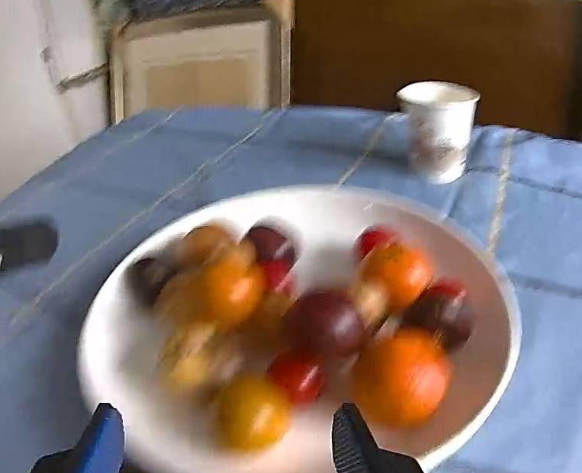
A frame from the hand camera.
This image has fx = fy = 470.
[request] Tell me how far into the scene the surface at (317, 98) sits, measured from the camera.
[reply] The surface at (317, 98) sits about 1.347 metres away.
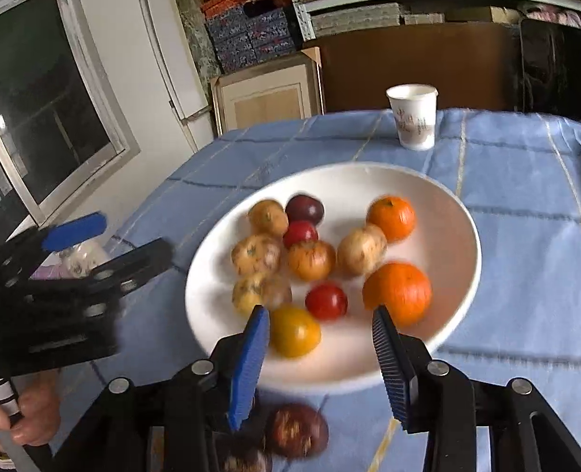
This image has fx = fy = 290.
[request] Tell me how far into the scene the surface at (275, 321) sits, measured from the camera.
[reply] The surface at (275, 321) sits about 0.184 metres away.
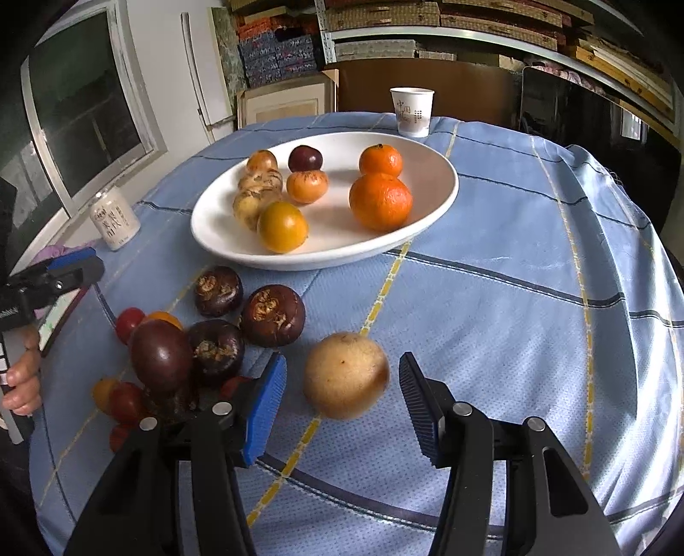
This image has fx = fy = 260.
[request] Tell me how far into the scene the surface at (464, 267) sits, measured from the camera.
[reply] The surface at (464, 267) sits about 0.179 metres away.
